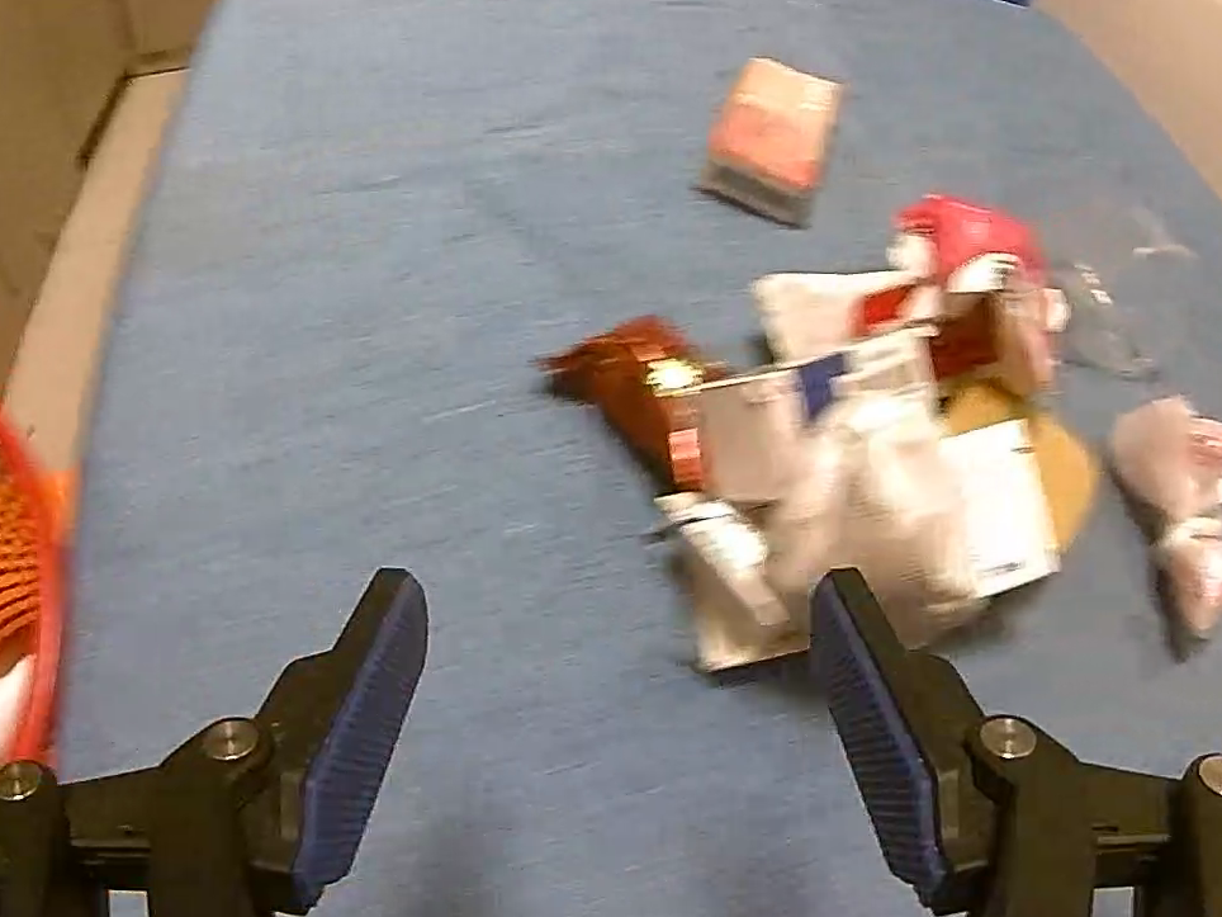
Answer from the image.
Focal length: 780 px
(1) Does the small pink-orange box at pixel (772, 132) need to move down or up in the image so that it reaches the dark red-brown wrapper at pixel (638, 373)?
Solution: down
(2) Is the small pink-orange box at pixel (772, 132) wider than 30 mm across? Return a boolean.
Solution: true
